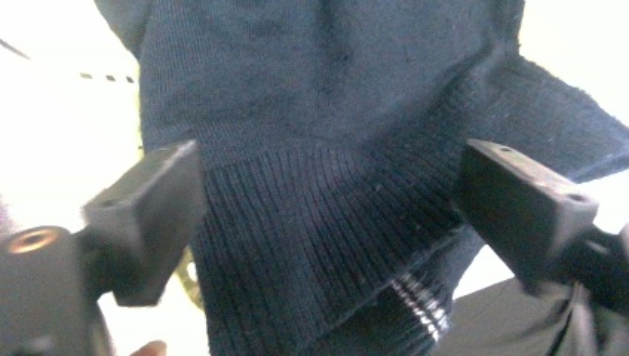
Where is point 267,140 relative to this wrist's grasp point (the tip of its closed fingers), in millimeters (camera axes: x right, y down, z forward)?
(-25, -12, 33)

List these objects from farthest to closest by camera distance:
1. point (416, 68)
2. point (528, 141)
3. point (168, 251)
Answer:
1. point (416, 68)
2. point (528, 141)
3. point (168, 251)

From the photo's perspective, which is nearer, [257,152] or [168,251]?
[168,251]

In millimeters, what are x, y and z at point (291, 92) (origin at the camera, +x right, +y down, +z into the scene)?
(-12, -43, 160)

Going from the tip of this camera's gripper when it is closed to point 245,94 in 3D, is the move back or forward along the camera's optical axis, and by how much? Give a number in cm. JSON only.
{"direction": "forward", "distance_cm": 4.3}

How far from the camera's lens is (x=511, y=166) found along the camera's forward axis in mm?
83

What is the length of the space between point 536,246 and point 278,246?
0.250 feet

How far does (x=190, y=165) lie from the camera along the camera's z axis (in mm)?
92

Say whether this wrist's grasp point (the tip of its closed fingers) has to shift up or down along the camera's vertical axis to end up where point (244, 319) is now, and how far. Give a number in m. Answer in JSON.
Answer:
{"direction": "down", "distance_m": 0.049}

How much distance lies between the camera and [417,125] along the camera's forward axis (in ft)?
0.517

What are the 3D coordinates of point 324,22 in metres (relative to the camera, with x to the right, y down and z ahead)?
(0.005, -0.080, 0.165)

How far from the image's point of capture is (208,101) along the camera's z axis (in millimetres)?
143

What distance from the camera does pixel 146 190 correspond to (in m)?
0.071

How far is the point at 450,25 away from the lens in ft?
0.556

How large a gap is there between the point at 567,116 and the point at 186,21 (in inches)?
6.64

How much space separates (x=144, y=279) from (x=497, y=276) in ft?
0.812

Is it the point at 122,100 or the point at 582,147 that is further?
the point at 122,100

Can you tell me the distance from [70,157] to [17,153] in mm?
26

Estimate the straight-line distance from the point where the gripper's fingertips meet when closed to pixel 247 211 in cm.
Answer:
3.3

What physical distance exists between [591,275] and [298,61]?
0.142 metres

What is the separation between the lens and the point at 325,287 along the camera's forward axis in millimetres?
109

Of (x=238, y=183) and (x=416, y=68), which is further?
(x=416, y=68)

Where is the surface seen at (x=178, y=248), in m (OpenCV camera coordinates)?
(-0.036, 0.019, 0.086)

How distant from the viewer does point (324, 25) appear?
165 millimetres

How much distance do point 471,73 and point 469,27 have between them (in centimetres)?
2.9

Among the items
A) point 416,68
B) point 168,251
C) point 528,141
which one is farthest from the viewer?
point 416,68

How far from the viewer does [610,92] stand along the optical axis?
21.2cm
